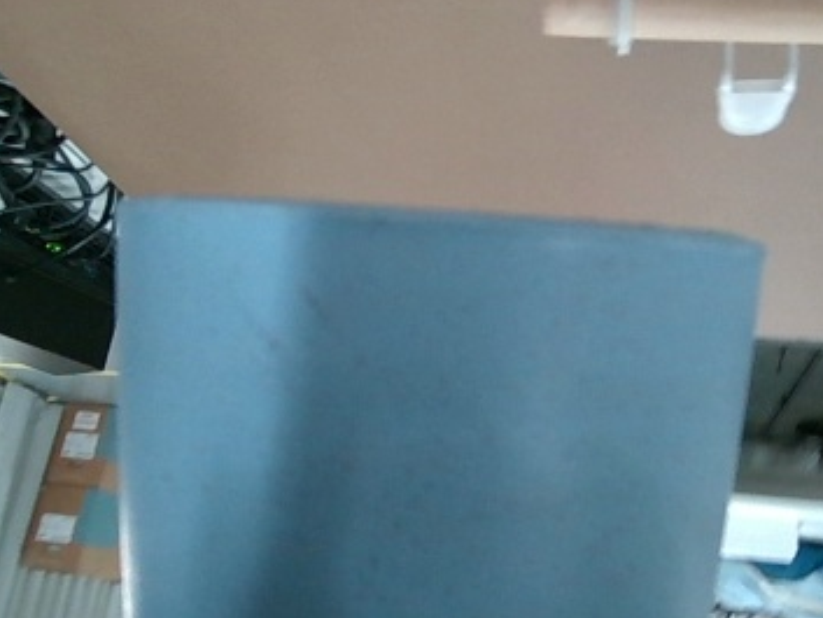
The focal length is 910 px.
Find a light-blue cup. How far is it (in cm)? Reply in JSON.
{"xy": [430, 446], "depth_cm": 9.2}
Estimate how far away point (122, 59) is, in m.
0.560
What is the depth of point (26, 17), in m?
0.530
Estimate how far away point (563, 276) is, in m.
0.090
